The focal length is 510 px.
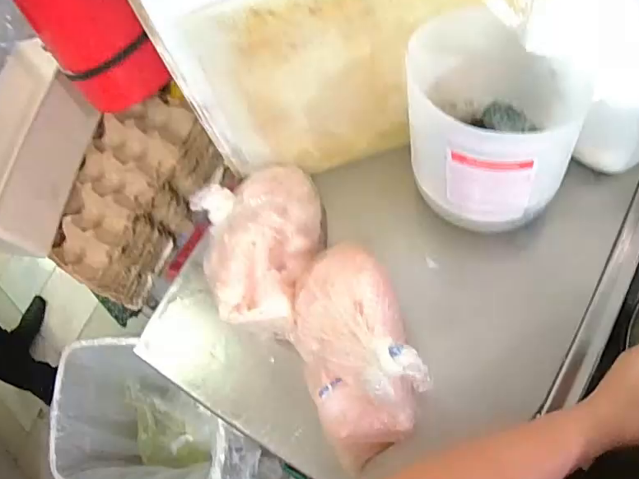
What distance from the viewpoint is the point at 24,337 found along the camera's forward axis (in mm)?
1505

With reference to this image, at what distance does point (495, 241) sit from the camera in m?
0.499

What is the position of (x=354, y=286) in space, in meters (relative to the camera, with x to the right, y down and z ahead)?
(0.028, 0.038, 0.405)

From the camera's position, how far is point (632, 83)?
0.387 m

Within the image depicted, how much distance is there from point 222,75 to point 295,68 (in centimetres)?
6.4

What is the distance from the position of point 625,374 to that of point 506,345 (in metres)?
0.120

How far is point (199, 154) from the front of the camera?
2.199 feet

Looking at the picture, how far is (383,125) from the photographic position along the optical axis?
52.0 centimetres

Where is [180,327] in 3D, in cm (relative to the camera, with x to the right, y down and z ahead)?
(-15.1, 8.8, 52.3)

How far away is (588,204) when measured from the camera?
0.488m

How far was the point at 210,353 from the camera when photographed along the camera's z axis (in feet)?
1.643

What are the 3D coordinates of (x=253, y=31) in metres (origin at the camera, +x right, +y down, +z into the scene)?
(-0.062, -0.170, 0.390)

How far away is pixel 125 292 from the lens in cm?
65.1

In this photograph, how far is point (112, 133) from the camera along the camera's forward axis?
2.093 ft
